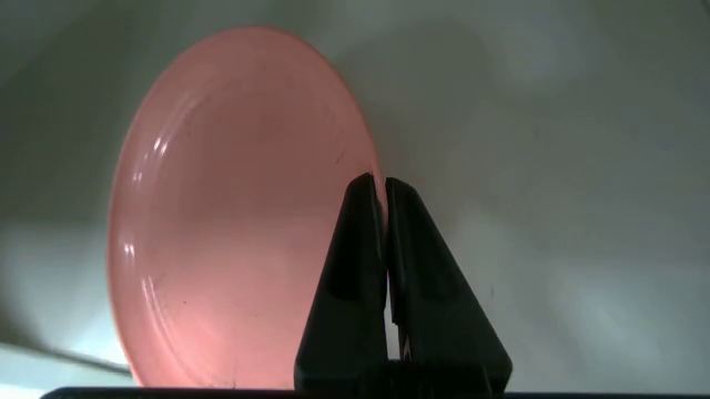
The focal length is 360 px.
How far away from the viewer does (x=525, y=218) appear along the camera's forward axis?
18.8 cm

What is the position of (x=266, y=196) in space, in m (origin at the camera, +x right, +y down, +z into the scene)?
(-0.038, -0.002, 0.160)

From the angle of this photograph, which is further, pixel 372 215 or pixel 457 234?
pixel 457 234

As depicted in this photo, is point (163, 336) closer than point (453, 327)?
No

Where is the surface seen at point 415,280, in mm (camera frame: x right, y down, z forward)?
(15, 19, 89)

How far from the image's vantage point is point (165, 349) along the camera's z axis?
17.3 centimetres

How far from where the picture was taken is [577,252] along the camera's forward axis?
0.580 ft

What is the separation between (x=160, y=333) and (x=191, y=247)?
4.4 cm

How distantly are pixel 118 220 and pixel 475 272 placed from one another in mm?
184

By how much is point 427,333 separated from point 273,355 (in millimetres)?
101

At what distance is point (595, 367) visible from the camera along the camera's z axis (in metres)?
0.153

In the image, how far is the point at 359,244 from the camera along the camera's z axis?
100 mm

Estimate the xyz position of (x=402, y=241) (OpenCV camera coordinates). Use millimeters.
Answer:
(13, 11, 99)

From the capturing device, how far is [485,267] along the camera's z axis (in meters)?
0.184

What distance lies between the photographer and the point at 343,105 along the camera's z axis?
13.6cm

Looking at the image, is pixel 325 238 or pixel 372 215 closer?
pixel 372 215

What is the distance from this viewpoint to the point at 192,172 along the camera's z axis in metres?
0.177

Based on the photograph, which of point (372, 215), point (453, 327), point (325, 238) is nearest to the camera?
point (453, 327)

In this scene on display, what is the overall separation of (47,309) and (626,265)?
33.0 cm

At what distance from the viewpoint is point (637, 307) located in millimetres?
160

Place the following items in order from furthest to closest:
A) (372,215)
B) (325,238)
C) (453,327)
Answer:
(325,238) → (372,215) → (453,327)
